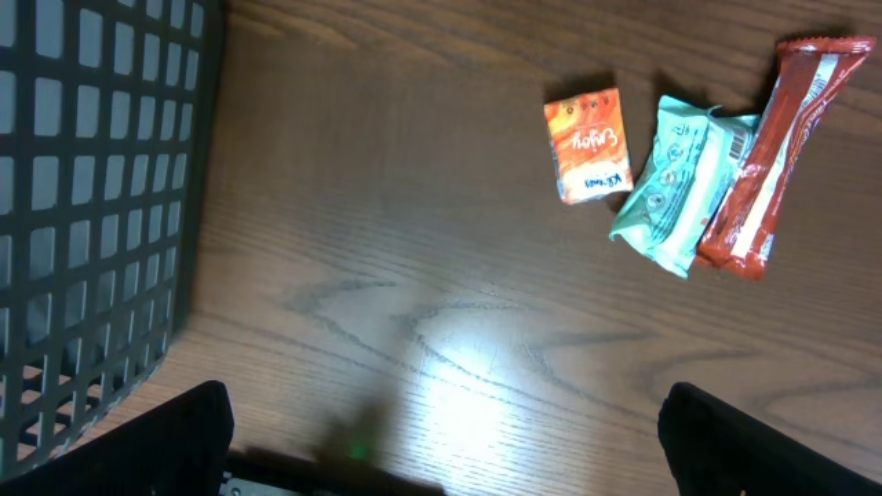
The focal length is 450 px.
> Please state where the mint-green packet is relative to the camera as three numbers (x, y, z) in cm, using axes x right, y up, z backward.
(17.6, 7.1, -30.3)
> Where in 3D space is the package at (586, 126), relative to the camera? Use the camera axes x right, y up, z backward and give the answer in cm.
(10.0, 8.6, -31.4)
